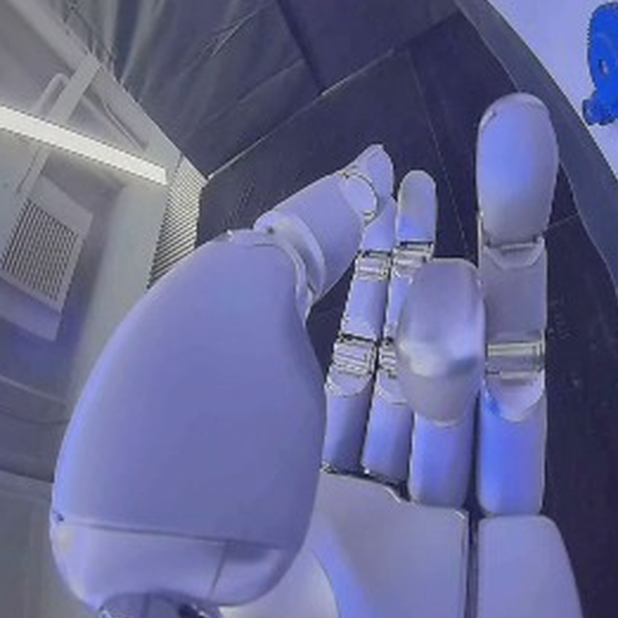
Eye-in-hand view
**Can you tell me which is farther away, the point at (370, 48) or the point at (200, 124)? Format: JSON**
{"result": "point at (200, 124)"}

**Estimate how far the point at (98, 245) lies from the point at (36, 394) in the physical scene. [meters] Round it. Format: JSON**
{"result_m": 0.8}

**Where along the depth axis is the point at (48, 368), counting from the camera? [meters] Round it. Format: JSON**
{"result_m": 1.4}

